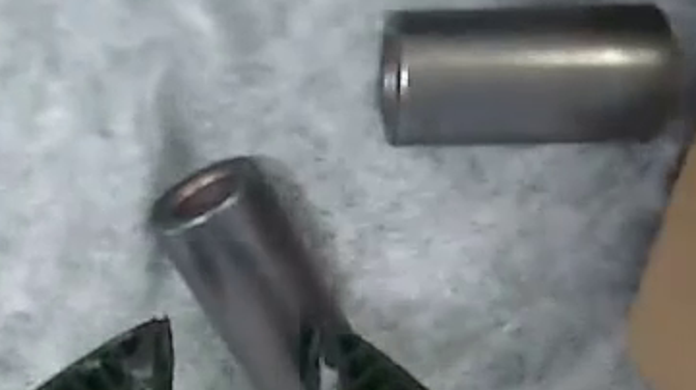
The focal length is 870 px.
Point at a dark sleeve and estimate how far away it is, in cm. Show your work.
Pixel: (227, 259)
Endpoints: (191, 173), (301, 341)
Size in the image = √((301 − 191)² + (341 − 173)²) = 201 px
Real size ≈ 3.3 cm
Depth = focal length × real size / size in the image = 870 × 3.3 / 201 = 14.3 cm
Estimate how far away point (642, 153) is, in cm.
14.5
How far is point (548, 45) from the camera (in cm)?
12.4
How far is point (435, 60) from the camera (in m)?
0.123
